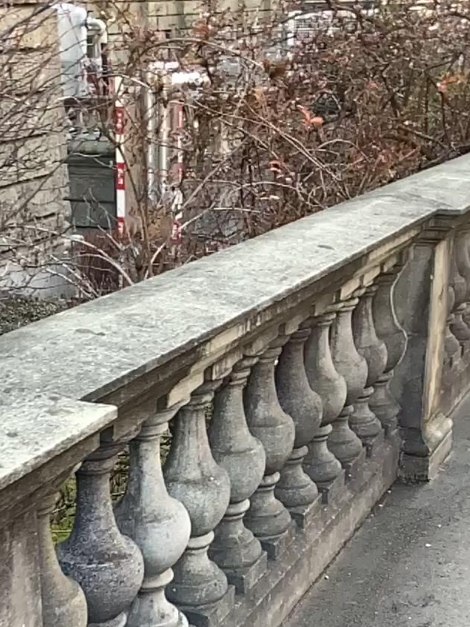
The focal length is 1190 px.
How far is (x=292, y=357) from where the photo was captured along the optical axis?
3.45 m

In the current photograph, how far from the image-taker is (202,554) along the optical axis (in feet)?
9.53

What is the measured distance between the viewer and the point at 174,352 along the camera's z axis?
232 centimetres

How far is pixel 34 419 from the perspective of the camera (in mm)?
1751

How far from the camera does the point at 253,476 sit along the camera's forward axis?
3173 mm

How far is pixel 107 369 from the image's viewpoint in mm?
2061

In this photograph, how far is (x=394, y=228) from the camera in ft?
12.8

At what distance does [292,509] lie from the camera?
353 centimetres
